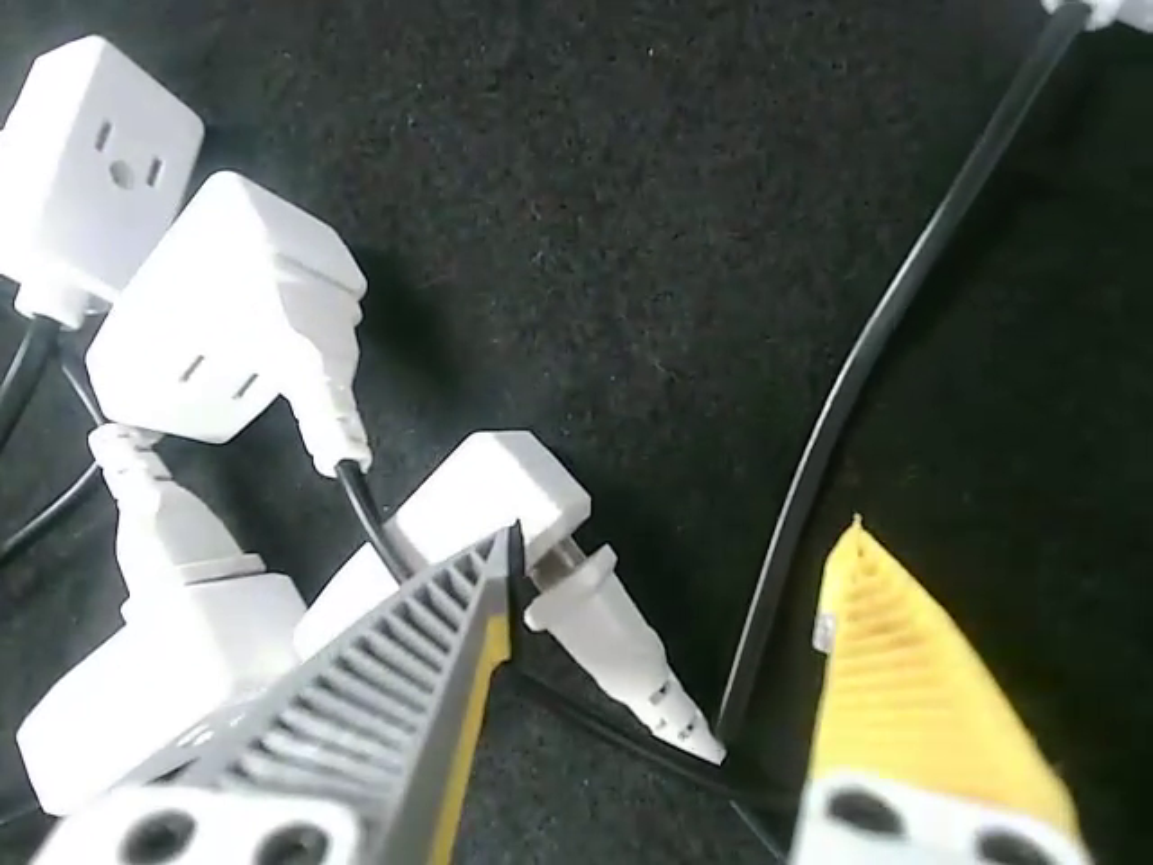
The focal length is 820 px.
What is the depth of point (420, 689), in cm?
9.2
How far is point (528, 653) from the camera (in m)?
0.150
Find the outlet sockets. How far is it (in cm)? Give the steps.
Location: (217, 323)
Opposite edges: (220, 442), (282, 198)
Apparent span = √((282 − 220)² + (442 − 198)²) = 252 px
True span ≈ 4.9 cm
Distance from the camera = focal length × true span ÷ apparent span = 820 × 4.9 ÷ 252 = 15.9 cm
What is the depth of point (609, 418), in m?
0.152
